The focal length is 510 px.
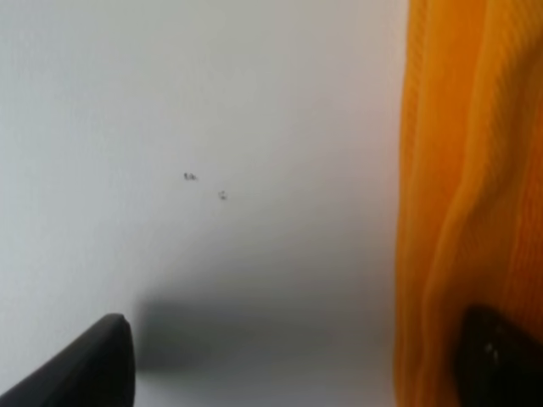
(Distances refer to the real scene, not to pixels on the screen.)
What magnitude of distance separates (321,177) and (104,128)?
0.172 ft

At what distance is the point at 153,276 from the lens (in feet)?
0.42

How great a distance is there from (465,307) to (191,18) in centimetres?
8.8

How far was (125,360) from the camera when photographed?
0.11 meters

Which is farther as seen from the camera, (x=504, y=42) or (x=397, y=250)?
(x=397, y=250)

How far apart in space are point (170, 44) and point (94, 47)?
17mm

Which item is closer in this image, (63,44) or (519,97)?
(519,97)

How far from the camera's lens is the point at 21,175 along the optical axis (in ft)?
0.41

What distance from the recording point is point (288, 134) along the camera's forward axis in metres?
0.12

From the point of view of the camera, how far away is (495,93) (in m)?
0.10

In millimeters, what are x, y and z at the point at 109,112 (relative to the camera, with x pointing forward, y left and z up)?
(121, 38, 21)

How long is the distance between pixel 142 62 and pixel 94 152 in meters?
0.02

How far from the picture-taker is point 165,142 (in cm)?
12.3

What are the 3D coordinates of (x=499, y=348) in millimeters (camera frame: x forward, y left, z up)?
(93, -41, -26)

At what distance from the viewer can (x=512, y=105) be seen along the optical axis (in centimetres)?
9.8

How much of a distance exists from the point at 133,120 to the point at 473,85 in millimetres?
75

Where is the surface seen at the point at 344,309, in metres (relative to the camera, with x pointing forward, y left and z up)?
(0.130, -0.019, -0.027)

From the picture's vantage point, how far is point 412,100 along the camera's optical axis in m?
0.11

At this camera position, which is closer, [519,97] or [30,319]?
[519,97]

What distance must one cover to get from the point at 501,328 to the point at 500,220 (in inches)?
0.84

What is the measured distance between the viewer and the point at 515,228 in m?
0.11
